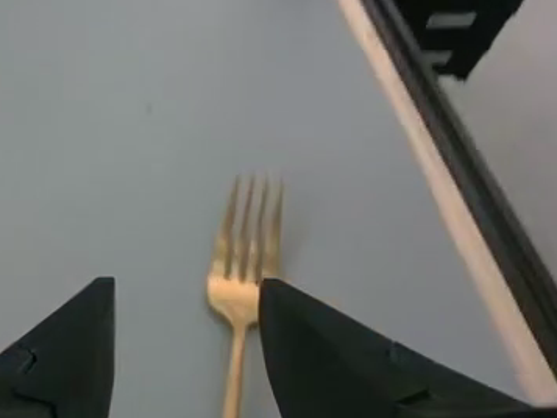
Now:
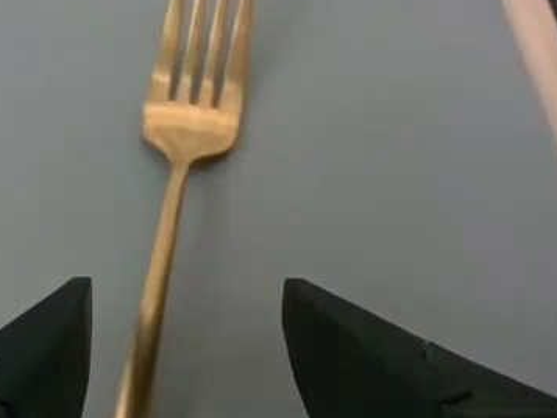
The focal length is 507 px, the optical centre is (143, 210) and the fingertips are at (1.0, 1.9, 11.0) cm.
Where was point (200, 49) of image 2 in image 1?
[244, 247]
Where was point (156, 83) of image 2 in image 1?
[216, 270]
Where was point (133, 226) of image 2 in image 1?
[207, 377]
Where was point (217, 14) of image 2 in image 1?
[255, 224]
